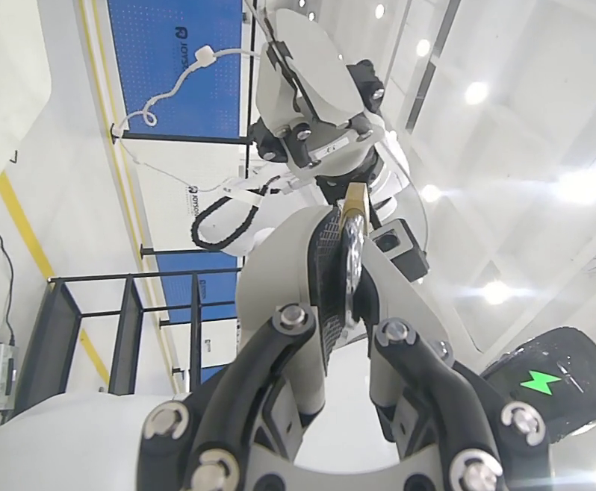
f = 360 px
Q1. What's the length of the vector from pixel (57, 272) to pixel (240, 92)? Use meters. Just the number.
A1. 2.04

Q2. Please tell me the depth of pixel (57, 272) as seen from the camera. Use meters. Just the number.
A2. 2.31

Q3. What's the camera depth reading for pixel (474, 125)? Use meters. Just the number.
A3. 7.66

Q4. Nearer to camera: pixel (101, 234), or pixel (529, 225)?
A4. pixel (101, 234)

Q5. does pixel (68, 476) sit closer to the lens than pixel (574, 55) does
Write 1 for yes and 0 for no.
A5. 1

